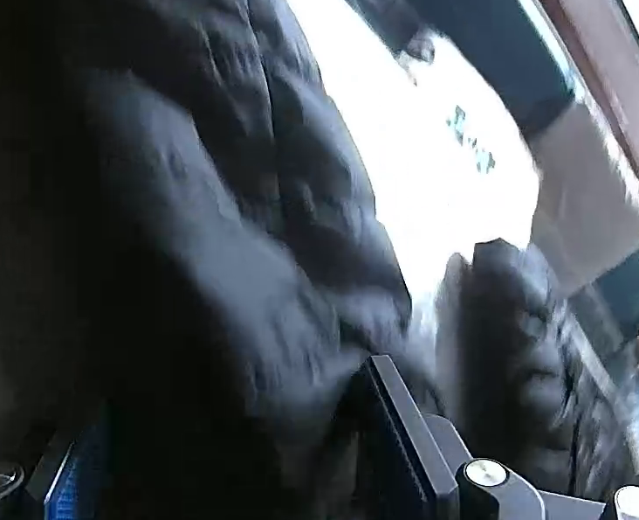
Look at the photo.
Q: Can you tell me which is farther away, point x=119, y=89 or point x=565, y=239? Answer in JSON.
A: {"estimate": "point x=565, y=239"}
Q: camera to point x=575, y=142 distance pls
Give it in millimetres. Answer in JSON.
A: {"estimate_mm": 1664}
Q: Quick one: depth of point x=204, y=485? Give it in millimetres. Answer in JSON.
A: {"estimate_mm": 111}
